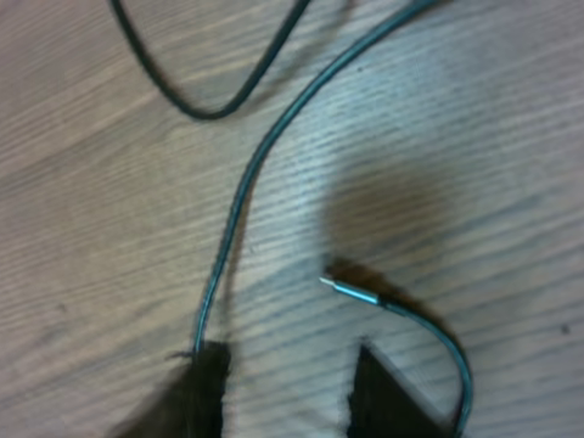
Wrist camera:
> How far off is the spot at pixel (495, 59) from whoever took this picture? I need it in centimeters. Round it.
Approximately 16 cm.
> How far off is the spot at pixel (62, 219) from whoever took this picture? I need it in centimeters. Round it.
Approximately 22 cm.
> How far off is the spot at pixel (360, 105) from whoever took this picture? I need it in centimeters. Round it.
Approximately 18 cm.
> How far off is the spot at pixel (67, 100) from whoever took this picture? I need it in centimeters. Round it.
Approximately 21 cm.
> How far off is the spot at pixel (21, 102) from whoever took this picture? I need it in centimeters. Round it.
Approximately 22 cm.
> How far off is the spot at pixel (348, 248) from whoever took this picture? I need it in centimeters. Round it.
Approximately 19 cm.
> Say whether the spot at pixel (35, 112) is located less than 13 cm from the camera that shot this. Return a boolean.
False
